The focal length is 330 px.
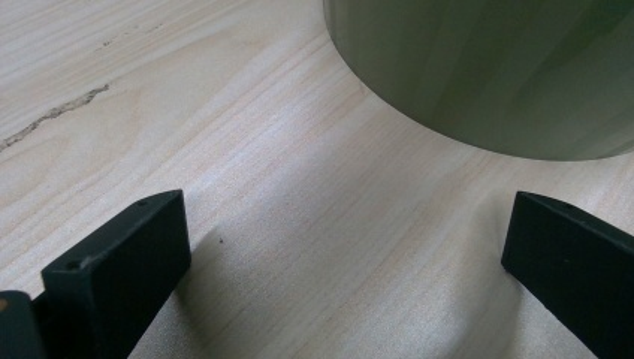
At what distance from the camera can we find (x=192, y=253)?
0.316 ft

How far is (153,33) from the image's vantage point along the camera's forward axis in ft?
0.459

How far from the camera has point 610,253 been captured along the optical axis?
60 millimetres

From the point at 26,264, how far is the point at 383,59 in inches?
5.03

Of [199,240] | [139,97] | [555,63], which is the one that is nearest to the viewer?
[555,63]

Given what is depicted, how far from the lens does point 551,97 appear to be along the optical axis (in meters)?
0.087

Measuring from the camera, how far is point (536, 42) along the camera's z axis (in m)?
0.076

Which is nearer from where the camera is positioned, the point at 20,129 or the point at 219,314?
the point at 219,314

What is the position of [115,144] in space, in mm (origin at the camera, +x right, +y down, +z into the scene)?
(-71, -13, 115)

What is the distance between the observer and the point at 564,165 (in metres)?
0.111

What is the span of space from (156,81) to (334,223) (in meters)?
0.090

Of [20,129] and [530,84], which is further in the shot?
[20,129]

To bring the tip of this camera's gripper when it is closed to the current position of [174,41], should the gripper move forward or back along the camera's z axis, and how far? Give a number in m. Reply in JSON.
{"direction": "forward", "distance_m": 0.024}

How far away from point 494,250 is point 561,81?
0.050 meters

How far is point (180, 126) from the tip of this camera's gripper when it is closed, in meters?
0.065

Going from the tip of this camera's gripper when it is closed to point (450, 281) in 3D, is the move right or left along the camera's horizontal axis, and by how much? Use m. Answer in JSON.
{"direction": "right", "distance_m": 0.029}

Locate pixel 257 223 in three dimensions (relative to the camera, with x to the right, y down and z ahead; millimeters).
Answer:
(-19, 14, 102)

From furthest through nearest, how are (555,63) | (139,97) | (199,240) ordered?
(139,97) → (199,240) → (555,63)

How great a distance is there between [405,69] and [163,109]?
0.088 metres

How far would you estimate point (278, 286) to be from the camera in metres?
0.093

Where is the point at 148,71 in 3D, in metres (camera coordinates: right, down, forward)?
(-0.068, -0.044, 0.130)

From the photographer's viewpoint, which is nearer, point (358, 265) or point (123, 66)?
point (358, 265)

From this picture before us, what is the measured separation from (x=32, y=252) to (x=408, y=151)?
12.3 centimetres

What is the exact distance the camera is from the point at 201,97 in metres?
0.124

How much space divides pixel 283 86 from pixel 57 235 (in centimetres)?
9.0

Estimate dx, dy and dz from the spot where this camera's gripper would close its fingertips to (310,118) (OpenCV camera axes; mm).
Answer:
(-12, -30, 6)

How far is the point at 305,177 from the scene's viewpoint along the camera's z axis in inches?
4.29
